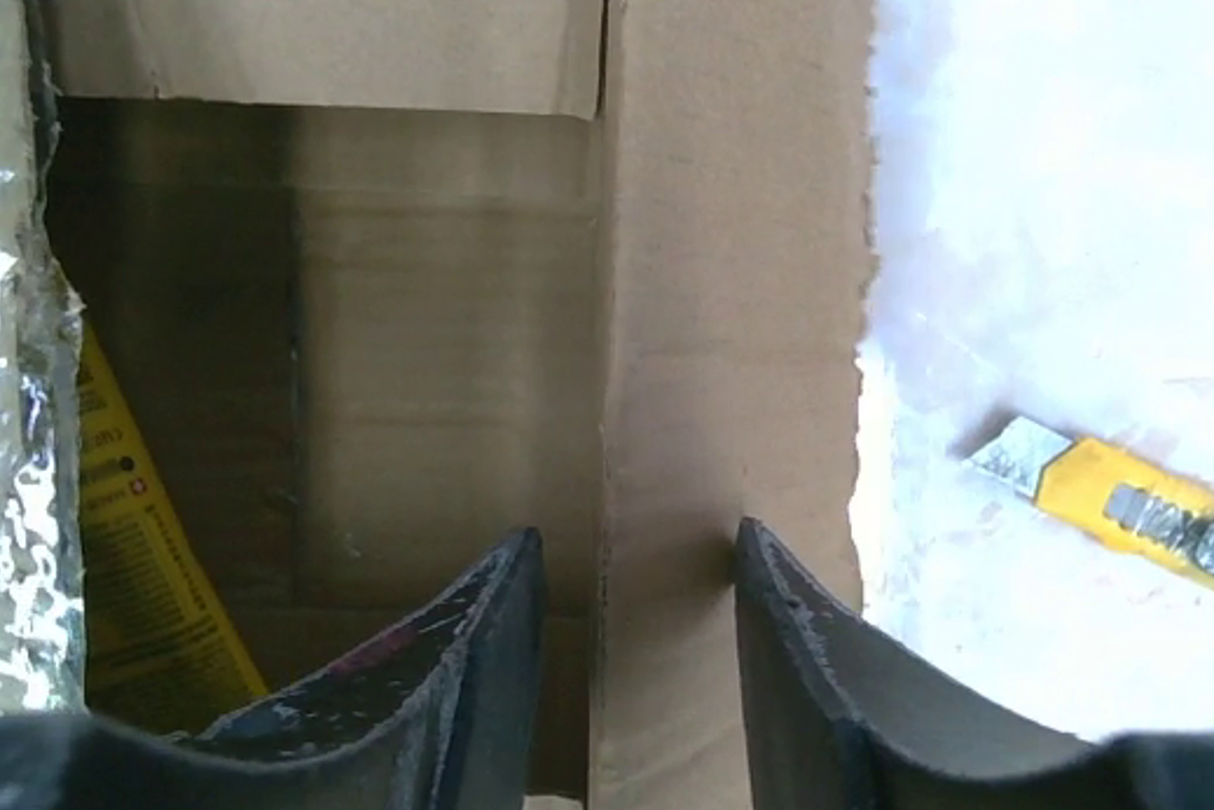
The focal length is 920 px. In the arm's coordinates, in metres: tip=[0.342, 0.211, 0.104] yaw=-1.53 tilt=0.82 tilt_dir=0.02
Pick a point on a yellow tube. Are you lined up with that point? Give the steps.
Yellow tube: pixel (167, 661)
Where the gripper would land if lowered vertically: (641, 546)
Gap right in the picture ~ -0.102 m
Gap up in the picture ~ -0.035 m
Picture right, in the arm's axes = (cos(yaw), sin(yaw)) = (cos(-1.53), sin(-1.53)) = (0.041, -0.999)
Picture up, in the arm's axes = (-sin(yaw), cos(yaw)) = (0.999, 0.041)
Move = gap right * picture right + gap up * picture up = -0.102 * (0.041, -0.999) + (-0.035) * (0.999, 0.041) = (-0.039, 0.100) m
New position = tip + move = (0.342, 0.211) + (-0.039, 0.100) = (0.303, 0.311) m
Distance to move = sqrt((-0.039)**2 + 0.100**2) = 0.107 m
Lined up (within 0.02 m)? 0.107 >= 0.02, so no
